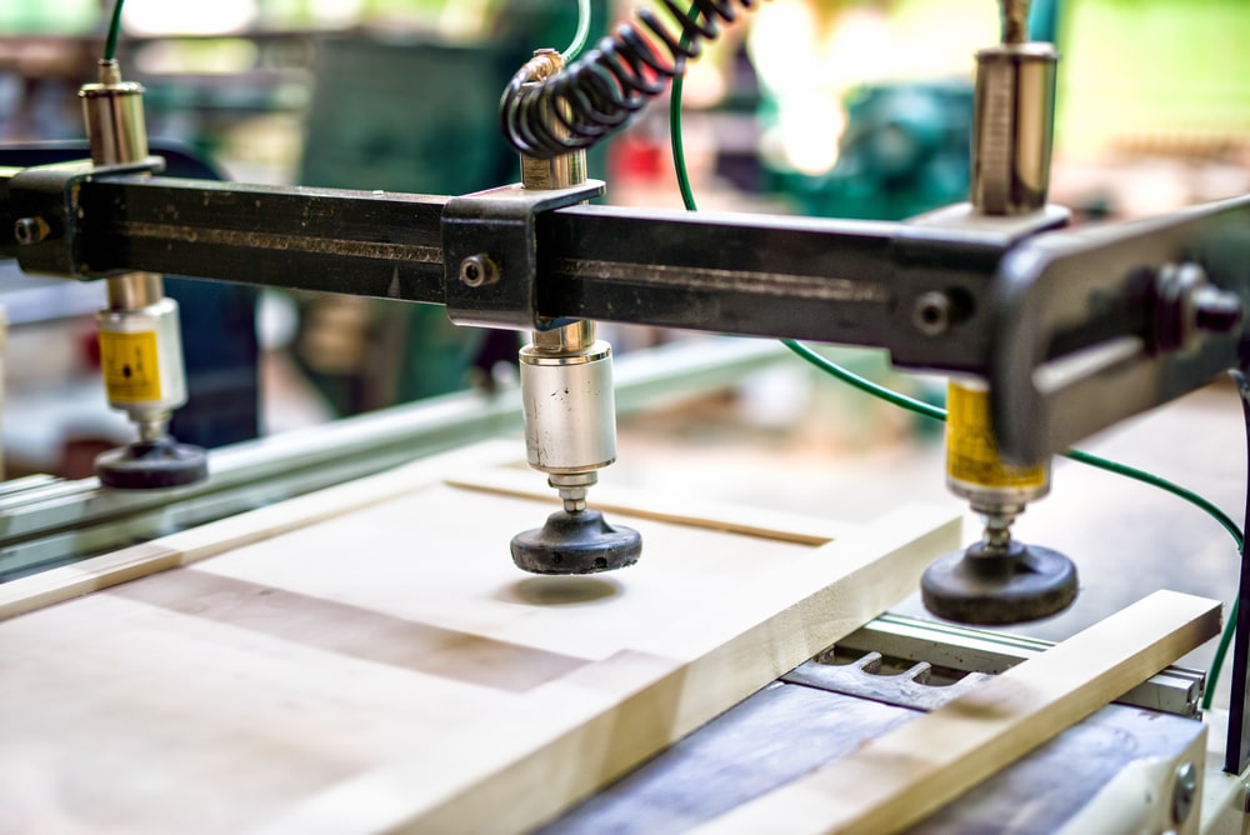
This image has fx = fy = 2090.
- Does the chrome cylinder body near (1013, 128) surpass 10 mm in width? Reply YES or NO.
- YES
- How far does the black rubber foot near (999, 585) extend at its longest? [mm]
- approximately 60 mm
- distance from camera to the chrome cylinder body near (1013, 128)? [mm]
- approximately 769 mm
